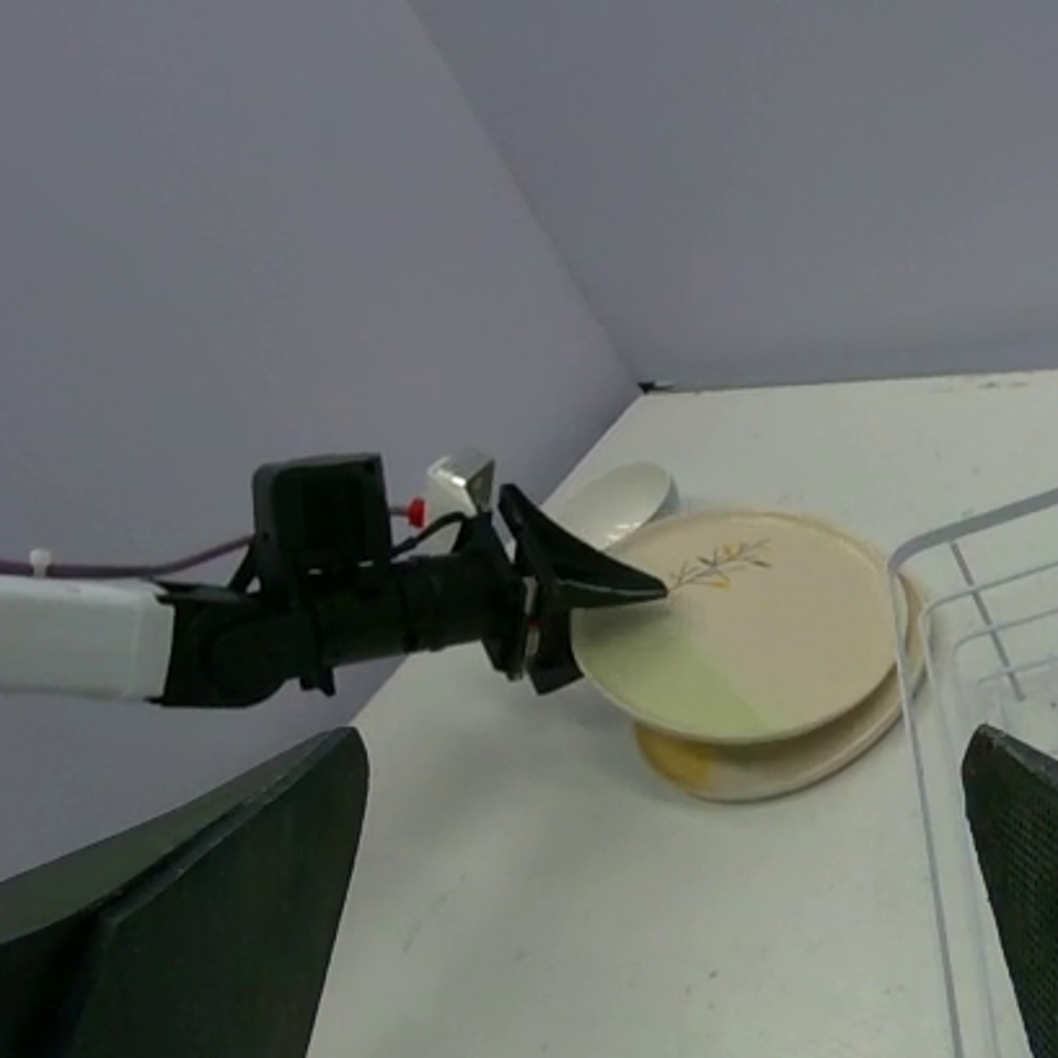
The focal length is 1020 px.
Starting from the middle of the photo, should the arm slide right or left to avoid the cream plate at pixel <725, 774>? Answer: left
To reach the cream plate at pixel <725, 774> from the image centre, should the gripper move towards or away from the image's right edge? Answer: towards
